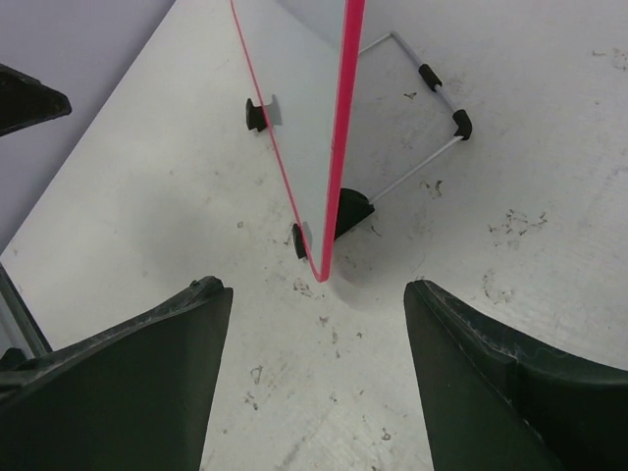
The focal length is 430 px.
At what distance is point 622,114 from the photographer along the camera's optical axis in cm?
28.4

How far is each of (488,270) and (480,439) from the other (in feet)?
0.751

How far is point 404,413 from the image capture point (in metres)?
0.285

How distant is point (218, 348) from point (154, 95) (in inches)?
20.44

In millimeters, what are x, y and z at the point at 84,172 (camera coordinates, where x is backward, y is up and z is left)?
(-585, 86, 312)

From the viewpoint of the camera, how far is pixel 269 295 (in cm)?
37.1

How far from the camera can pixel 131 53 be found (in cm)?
64.3

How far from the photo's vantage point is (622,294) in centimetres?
24.9

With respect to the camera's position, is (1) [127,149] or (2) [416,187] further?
(1) [127,149]

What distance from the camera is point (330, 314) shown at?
337mm

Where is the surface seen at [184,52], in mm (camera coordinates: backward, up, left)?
(-570, 245, 172)

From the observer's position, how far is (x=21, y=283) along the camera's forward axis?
1.863 feet

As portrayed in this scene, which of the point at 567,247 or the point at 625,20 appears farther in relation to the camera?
the point at 625,20

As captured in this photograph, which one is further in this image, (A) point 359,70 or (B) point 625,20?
(A) point 359,70

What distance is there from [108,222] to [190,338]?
0.469 metres

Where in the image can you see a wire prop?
(462, 123)

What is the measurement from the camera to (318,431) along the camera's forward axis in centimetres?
30.9

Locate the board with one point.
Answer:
(304, 108)

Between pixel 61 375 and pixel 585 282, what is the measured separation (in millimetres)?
286
